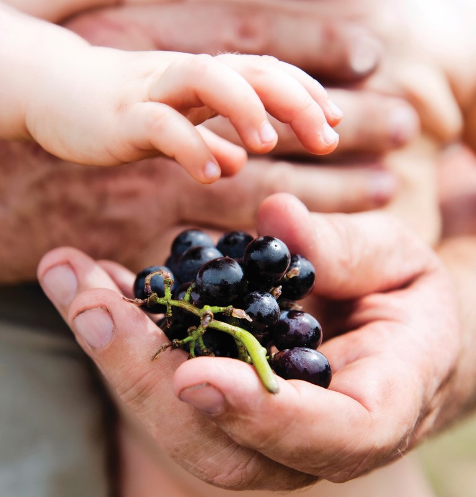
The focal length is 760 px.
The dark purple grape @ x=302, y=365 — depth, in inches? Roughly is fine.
9

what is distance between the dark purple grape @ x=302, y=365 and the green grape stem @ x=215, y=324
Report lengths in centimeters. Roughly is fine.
3

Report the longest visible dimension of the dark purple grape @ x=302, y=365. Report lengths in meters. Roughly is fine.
0.02

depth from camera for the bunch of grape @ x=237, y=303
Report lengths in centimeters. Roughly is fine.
23

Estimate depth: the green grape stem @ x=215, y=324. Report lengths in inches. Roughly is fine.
8

